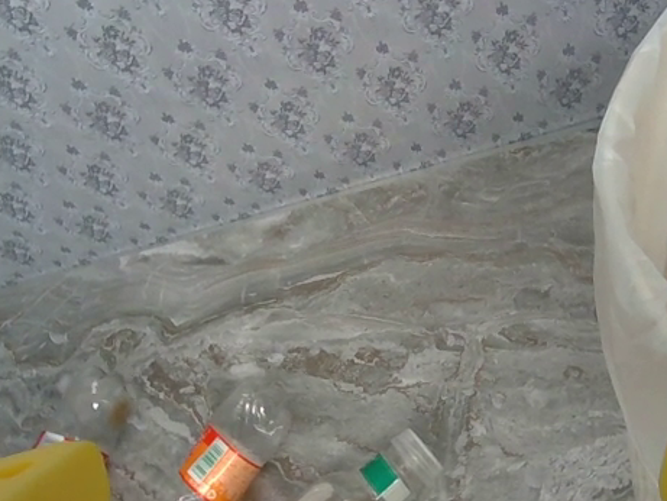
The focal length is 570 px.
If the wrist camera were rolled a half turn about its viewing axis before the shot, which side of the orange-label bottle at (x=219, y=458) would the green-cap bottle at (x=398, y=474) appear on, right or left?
left
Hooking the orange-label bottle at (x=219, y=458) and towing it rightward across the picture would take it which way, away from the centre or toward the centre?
toward the centre
